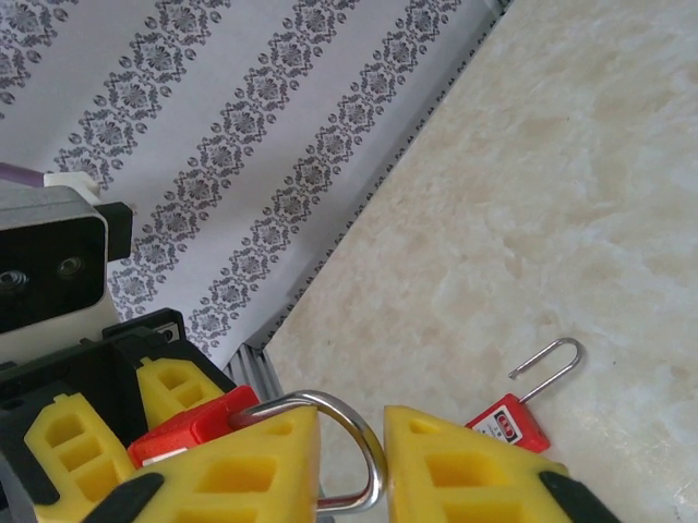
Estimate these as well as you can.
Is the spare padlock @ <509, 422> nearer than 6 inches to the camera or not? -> No
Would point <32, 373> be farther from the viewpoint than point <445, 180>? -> No
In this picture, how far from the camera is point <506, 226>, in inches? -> 16.5 inches
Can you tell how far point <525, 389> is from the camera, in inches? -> 12.7 inches
